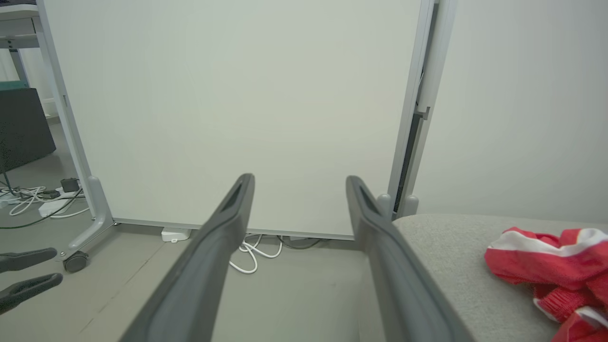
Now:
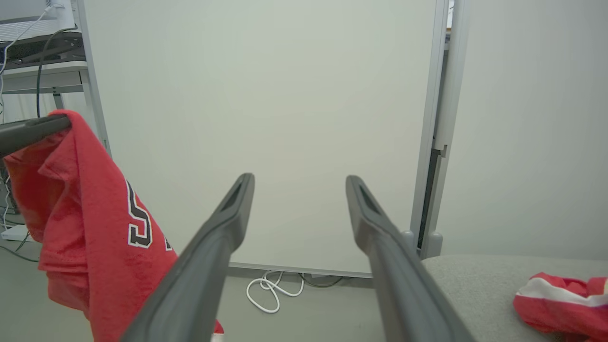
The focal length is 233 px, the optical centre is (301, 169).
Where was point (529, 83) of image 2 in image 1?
[517, 44]
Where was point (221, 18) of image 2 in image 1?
out of view
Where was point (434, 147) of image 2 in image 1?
[416, 110]
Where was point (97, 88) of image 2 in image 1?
[50, 35]
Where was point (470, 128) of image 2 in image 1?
[455, 90]
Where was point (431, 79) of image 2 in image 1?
[419, 34]
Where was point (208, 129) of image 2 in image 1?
[178, 84]
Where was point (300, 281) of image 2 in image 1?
[278, 243]
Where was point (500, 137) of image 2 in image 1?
[483, 101]
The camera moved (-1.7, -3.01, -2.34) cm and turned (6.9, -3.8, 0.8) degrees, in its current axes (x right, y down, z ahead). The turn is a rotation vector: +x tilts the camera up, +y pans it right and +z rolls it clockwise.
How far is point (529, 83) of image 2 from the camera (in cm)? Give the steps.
Match in image 1: (517, 44)
Lens distortion: too large to triangulate
Depth ≈ 53.0 cm
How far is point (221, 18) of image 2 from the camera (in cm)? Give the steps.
Match in image 1: out of view, so can't triangulate
Depth ≈ 59.2 cm
